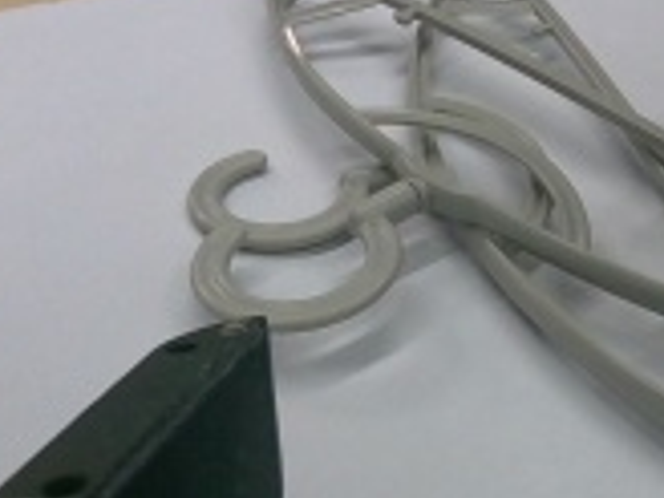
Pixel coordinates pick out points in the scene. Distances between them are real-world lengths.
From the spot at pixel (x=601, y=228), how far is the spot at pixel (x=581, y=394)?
9.4 cm
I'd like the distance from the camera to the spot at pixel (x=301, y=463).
24.1 cm
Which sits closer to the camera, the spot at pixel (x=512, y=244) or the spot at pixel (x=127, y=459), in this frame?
the spot at pixel (x=127, y=459)
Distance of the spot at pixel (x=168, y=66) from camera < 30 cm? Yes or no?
no
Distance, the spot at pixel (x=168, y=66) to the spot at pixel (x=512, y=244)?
20.2 cm
